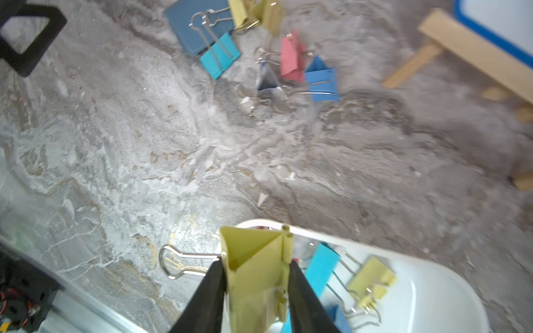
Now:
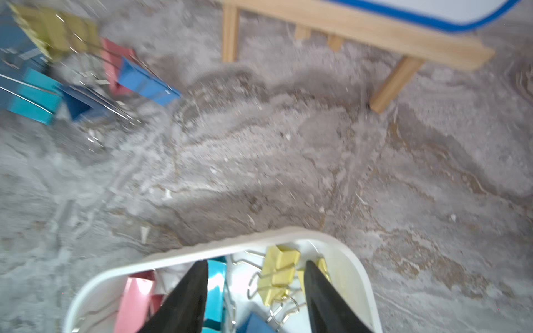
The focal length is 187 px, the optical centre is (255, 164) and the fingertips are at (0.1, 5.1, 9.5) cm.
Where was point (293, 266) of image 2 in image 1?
[387, 286]
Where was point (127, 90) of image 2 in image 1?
[300, 80]
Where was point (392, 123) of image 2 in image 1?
[529, 205]
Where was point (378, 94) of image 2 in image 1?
[528, 172]
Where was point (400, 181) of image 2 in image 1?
[515, 261]
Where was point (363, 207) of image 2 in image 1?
[468, 266]
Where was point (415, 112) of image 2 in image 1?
out of view
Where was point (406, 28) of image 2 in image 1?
out of view
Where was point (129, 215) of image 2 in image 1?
[254, 179]
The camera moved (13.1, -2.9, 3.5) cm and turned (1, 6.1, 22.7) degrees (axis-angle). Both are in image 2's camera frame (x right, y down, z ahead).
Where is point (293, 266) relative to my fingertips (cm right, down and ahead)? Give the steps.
Match in image 1: (387, 286)
Lens distortion: small
Without the rotation = (387, 286) rotated by (-1, -6.1, -22.7) degrees = (394, 228)
Disparity in x = 394 - 293 = 101 px
Pixels from centre = 394 - 255 = 139 px
Depth = (focal length * move right - pixels from centre * move ahead) / disparity = (187 * 13.1 - 139 * 3.5) / 101 = (2449.7 - 486.5) / 101 = 1963.2 / 101 = 19.4 cm
Right of the camera ≈ 3.9 cm
Down from the camera ≈ 9.9 cm
Offset = (right, down, depth) - fingertips = (3.9, 9.9, 19.4) - (0.1, 5.1, 9.5) = (3.8, 4.8, 9.9) cm
Would closing now pinch that exact spot? no
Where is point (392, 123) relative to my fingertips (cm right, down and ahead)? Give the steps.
Match in image 1: (529, 205)
Lens distortion: small
Without the rotation = (529, 205) rotated by (-1, -6.1, -22.7) degrees = (471, 112)
Disparity in x = 471 - 392 = 79 px
Pixels from centre = 471 - 255 = 216 px
Depth = (focal length * move right - pixels from centre * move ahead) / disparity = (187 * 13.1 - 216 * 3.5) / 79 = (2449.7 - 756) / 79 = 1693.7 / 79 = 21.4 cm
Right of the camera ≈ 15.8 cm
Down from the camera ≈ -4.4 cm
Offset = (right, down, depth) - fingertips = (15.8, -4.4, 21.4) - (0.1, 5.1, 9.5) = (15.7, -9.5, 11.9) cm
Would closing now pinch that exact spot? no
